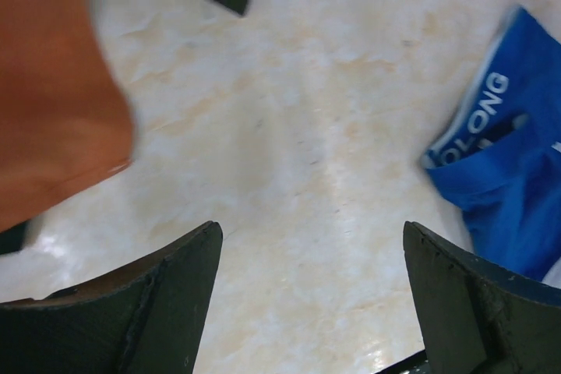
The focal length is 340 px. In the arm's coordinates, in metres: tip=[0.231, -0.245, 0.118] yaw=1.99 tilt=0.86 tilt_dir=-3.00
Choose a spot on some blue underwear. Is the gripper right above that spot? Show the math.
Blue underwear: pixel (536, 171)
Going straight down, the gripper lands at: (268, 206)
Offset right in the image ~ 0.243 m
Offset up in the image ~ 0.026 m
Image right, in the arm's axes = (cos(yaw), sin(yaw)) = (cos(1.99), sin(1.99)) = (-0.407, 0.913)
Image up, in the arm's axes = (-sin(yaw), cos(yaw)) = (-0.913, -0.407)
Move = offset right * image right + offset up * image up = 0.243 * (-0.407, 0.913) + 0.026 * (-0.913, -0.407) = (-0.123, 0.211) m
Goal = tip + move = (0.231, -0.245) + (-0.123, 0.211) = (0.108, -0.034) m
Distance to move = sqrt((-0.123)**2 + 0.211**2) = 0.244 m
Lined up (within 0.02 m)? 0.244 >= 0.02, so no
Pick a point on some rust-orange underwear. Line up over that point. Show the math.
Rust-orange underwear: pixel (37, 108)
Going straight down, the gripper lands at: (268, 206)
Offset right in the image ~ -0.131 m
Offset up in the image ~ 0.060 m
Image right, in the arm's axes = (cos(yaw), sin(yaw)) = (cos(1.99), sin(1.99)) = (-0.407, 0.913)
Image up, in the arm's axes = (-sin(yaw), cos(yaw)) = (-0.913, -0.407)
Move = offset right * image right + offset up * image up = -0.131 * (-0.407, 0.913) + 0.060 * (-0.913, -0.407) = (-0.001, -0.144) m
Goal = tip + move = (0.231, -0.245) + (-0.001, -0.144) = (0.230, -0.389) m
Distance to move = sqrt((-0.001)**2 + (-0.144)**2) = 0.144 m
Lined up already (within 0.02 m)? 0.144 >= 0.02, so no
